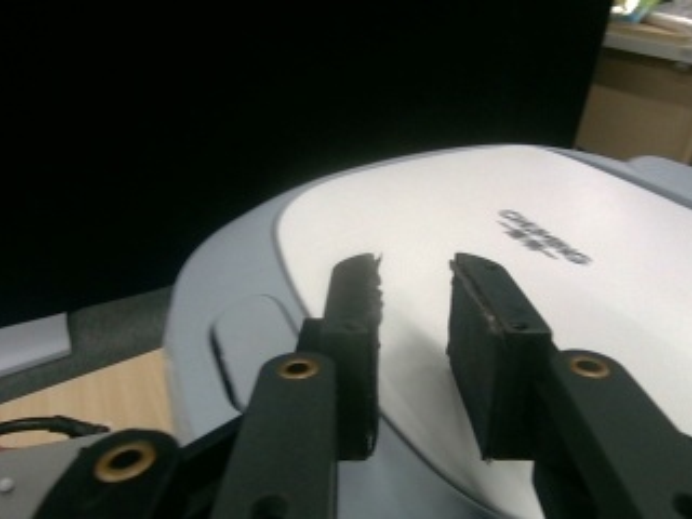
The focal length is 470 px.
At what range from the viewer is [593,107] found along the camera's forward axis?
1582 millimetres

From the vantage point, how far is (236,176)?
1.275 m

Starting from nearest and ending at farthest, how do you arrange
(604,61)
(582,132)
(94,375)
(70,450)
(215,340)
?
(215,340) → (70,450) → (94,375) → (604,61) → (582,132)

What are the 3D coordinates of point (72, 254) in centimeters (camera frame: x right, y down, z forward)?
(-71.5, -1.4, 126.8)

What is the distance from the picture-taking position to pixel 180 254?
1406 mm

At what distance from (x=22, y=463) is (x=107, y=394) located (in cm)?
22.4

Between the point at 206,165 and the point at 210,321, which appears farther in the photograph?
the point at 206,165

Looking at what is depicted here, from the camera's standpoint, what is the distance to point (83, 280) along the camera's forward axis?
4.360 feet

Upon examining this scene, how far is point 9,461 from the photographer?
21.9 cm

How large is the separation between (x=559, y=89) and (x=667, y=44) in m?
0.413

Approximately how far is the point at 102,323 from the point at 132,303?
0.103 meters

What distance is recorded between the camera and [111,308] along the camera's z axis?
1.506 metres

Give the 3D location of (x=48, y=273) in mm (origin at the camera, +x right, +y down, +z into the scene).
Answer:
(-781, 37, 1276)

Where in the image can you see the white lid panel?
[606, 269]

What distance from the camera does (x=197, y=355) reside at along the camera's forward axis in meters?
0.129

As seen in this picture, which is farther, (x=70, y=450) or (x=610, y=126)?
(x=610, y=126)

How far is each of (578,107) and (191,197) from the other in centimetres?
107.1

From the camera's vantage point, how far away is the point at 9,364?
1.315 meters
